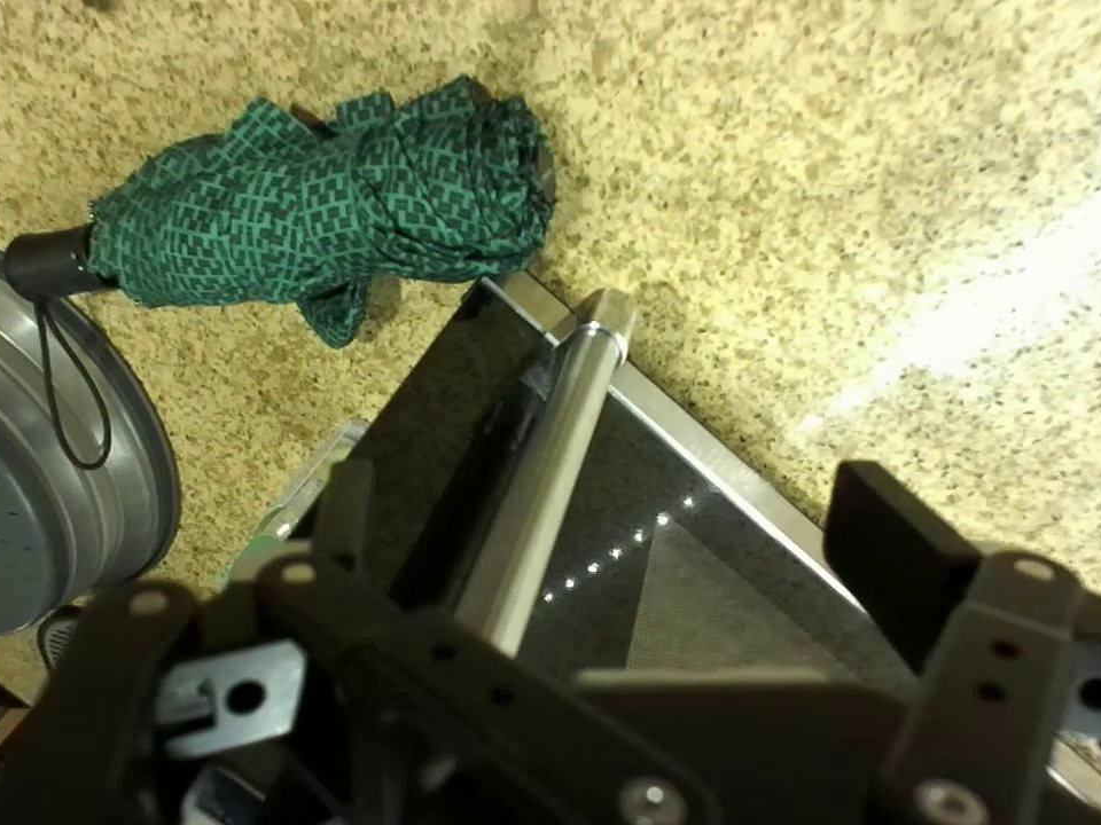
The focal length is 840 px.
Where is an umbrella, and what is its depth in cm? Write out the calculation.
Location: (330, 211)
Edges: (265, 100), (289, 303)
Span in pixels = √((289 - 265)² + (303 - 100)²) = 204 px
True span ≈ 8.1 cm
Depth = focal length × true span / span in pixels = 840 × 8.1 / 204 = 33.4 cm
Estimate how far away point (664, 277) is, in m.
0.344
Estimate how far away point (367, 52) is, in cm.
33.6
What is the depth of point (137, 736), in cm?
8.6
